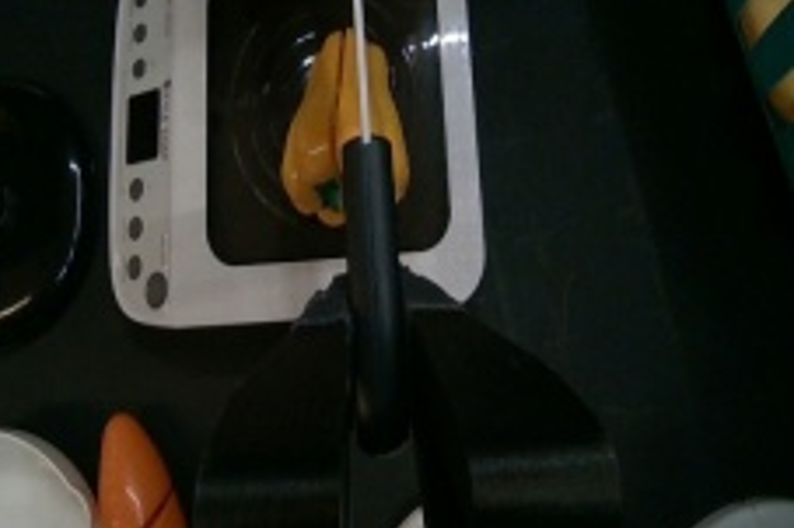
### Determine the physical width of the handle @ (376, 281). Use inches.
Approximately 0.4 in.

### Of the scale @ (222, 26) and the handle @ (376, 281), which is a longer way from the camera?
The scale.

